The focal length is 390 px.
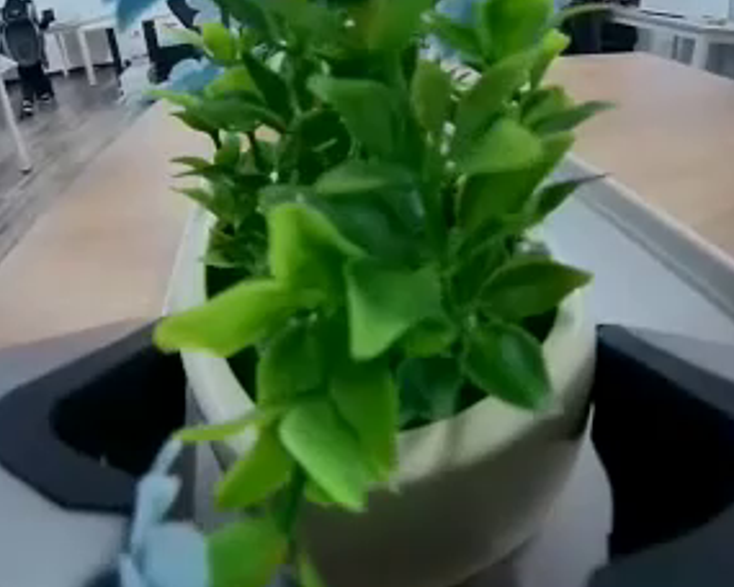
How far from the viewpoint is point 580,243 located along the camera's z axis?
0.23 meters

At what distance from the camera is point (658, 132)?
34.8 centimetres

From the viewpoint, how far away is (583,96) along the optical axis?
1.472ft

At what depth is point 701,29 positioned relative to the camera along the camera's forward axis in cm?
124.3

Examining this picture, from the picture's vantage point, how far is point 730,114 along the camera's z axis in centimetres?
37.3

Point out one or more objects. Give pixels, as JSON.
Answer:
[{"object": "pot", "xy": [454, 485]}, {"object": "tray", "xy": [663, 276]}]

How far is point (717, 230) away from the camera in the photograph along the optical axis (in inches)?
8.83
